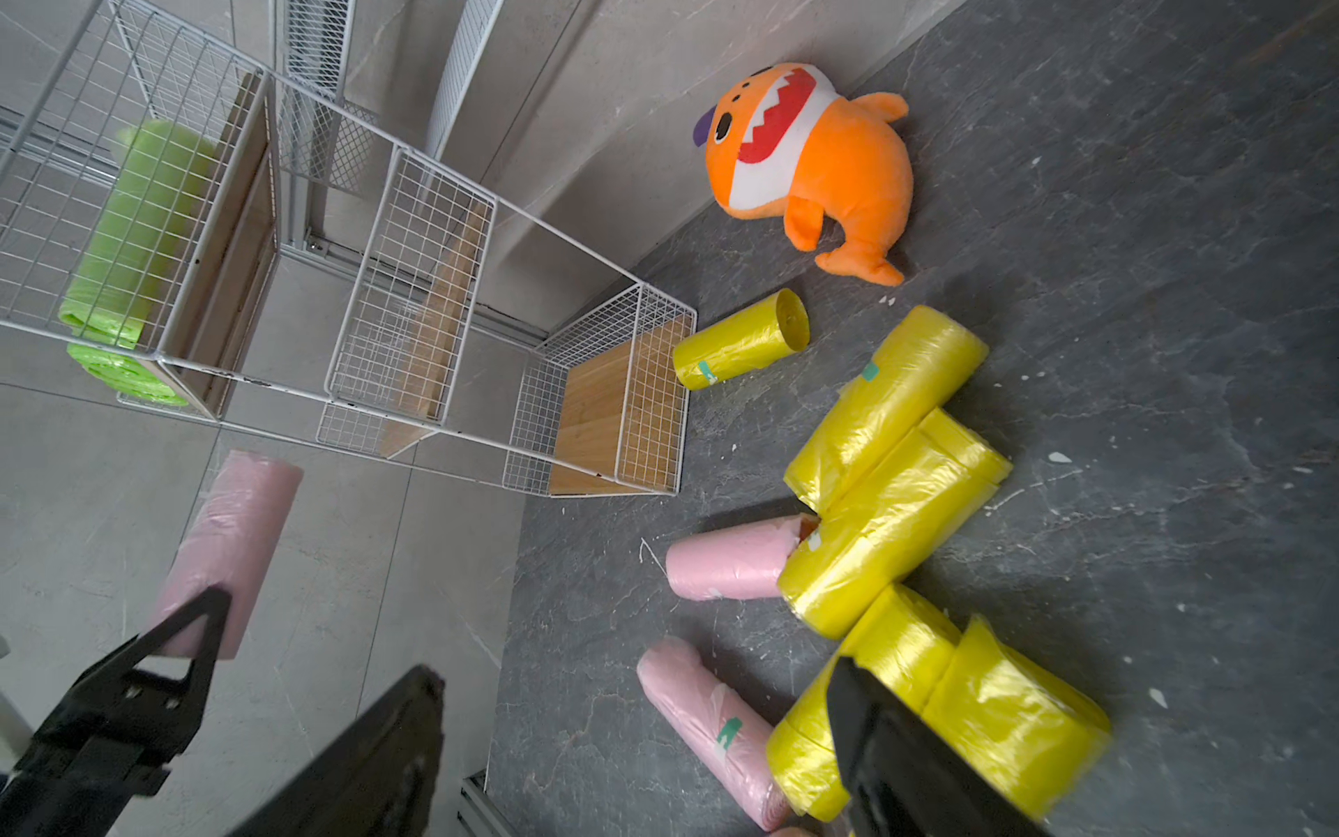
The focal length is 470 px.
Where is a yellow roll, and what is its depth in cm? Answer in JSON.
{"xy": [760, 335], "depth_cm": 39.5}
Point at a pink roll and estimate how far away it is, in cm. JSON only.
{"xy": [699, 704], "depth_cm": 34.7}
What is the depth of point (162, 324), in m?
0.272
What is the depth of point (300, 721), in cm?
63.5
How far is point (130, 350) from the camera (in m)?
0.264
